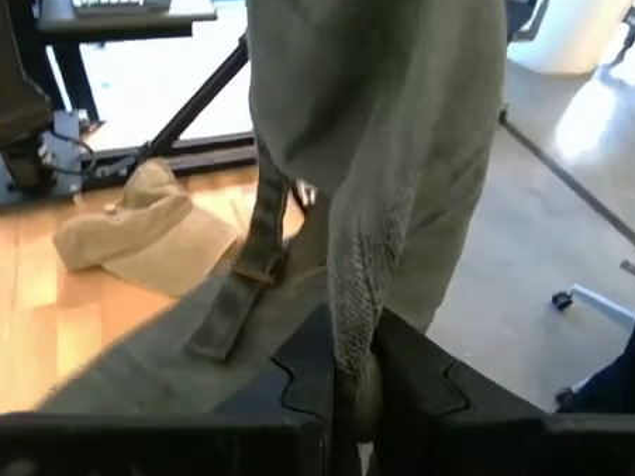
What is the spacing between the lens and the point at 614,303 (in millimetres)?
1578

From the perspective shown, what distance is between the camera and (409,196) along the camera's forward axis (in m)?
0.094

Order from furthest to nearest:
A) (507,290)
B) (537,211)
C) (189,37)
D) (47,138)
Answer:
1. (537,211)
2. (507,290)
3. (189,37)
4. (47,138)

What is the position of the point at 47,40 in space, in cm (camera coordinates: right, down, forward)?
(-55.6, -40.7, 92.1)

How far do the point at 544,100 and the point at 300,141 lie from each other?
315.4cm

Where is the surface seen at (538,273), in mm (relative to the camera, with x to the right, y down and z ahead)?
(862, 141, 1787)

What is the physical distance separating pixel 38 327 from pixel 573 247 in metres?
1.988

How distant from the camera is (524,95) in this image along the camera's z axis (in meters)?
2.842

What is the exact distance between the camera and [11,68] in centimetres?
49.4

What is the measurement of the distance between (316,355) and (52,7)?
111.5 cm

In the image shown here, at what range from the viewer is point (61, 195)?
0.629 meters

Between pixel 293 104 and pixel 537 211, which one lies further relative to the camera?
pixel 537 211

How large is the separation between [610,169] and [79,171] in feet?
8.336

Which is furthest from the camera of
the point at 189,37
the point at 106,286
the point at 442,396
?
the point at 189,37

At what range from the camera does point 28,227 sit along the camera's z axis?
0.604 m

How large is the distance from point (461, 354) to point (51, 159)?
1.300m

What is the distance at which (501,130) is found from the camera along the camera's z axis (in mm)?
2525

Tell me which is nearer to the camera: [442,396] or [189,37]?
[442,396]

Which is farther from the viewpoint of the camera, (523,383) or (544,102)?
(544,102)

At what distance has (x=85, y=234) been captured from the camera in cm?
54.3

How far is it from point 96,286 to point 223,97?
45.3cm

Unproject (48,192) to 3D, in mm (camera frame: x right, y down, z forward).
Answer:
(-377, -64, 627)

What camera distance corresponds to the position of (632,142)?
2571mm
